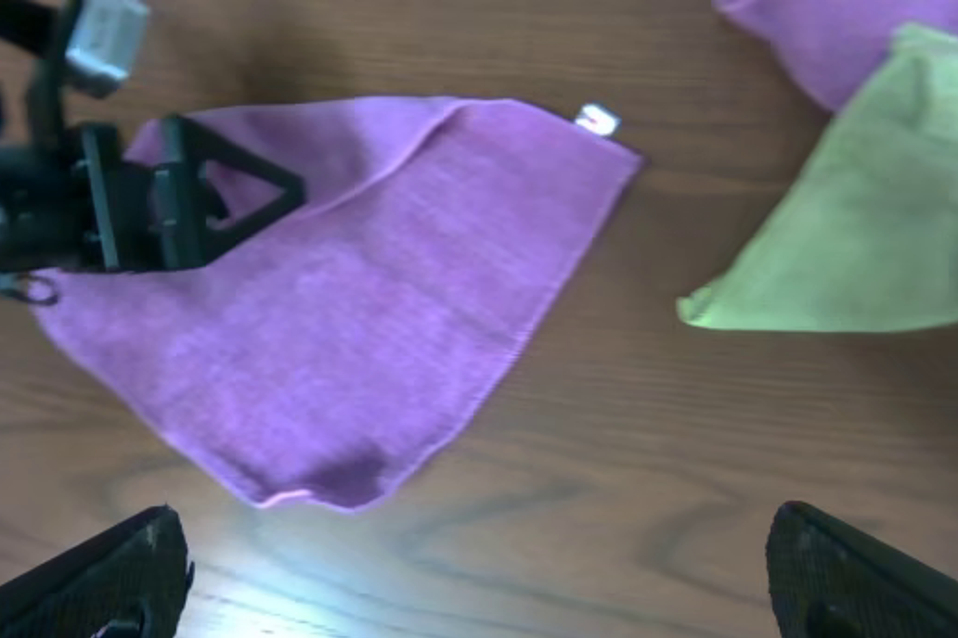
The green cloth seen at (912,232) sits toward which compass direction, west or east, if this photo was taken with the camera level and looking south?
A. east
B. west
B
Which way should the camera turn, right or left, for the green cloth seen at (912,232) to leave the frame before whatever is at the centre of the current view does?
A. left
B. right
A
